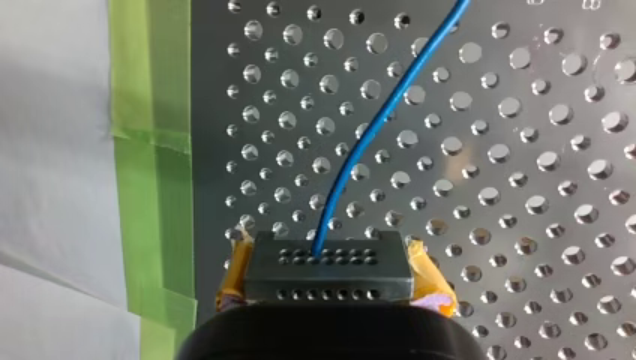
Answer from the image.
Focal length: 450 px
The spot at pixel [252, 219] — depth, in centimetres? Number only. 24.9
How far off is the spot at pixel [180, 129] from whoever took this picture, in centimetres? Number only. 24.5
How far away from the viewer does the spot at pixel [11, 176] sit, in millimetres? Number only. 298
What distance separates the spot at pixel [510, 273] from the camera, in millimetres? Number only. 213
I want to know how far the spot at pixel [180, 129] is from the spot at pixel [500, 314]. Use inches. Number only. 7.5
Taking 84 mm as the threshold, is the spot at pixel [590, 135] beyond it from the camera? Yes.
